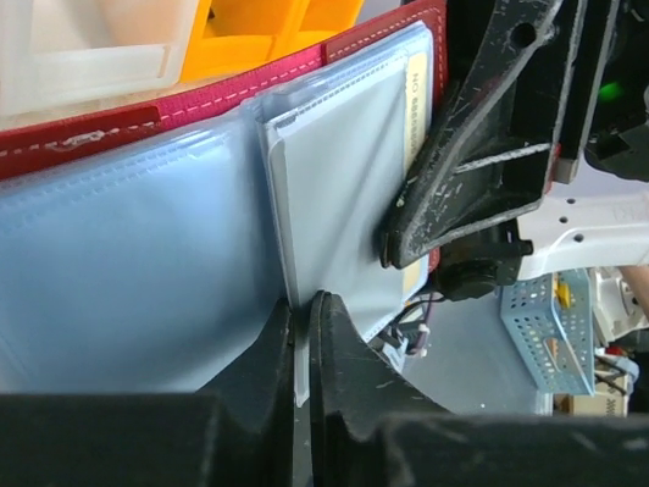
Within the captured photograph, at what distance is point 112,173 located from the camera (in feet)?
0.312

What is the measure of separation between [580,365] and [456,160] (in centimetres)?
86.6

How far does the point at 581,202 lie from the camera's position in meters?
0.446

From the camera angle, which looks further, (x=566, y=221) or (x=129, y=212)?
(x=566, y=221)

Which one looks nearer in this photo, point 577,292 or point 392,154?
point 392,154

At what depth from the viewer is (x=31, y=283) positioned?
0.092 m

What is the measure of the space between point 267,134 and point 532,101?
0.392ft

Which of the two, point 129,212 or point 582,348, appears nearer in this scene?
point 129,212

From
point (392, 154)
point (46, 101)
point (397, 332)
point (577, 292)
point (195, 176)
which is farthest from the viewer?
point (577, 292)

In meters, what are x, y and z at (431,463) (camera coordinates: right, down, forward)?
(0.006, 0.013, 0.032)

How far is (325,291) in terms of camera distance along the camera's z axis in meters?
0.145

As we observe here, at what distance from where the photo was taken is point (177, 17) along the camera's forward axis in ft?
1.016

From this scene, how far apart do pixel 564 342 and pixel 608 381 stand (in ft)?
8.072

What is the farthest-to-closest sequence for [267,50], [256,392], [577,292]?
[577,292] → [267,50] → [256,392]

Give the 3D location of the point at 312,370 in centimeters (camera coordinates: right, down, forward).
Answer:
(-0.2, 2.2, 9.4)

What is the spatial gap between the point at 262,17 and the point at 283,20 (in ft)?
0.063

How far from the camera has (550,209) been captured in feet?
1.472

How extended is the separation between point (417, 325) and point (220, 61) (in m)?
0.358

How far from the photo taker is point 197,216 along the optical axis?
10.8 cm

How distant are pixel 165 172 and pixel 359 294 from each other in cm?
8.1

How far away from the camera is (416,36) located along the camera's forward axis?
14.5 cm

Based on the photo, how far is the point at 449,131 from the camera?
0.162 meters

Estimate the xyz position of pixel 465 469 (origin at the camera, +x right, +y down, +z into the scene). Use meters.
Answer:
(0.008, 0.013, 0.032)
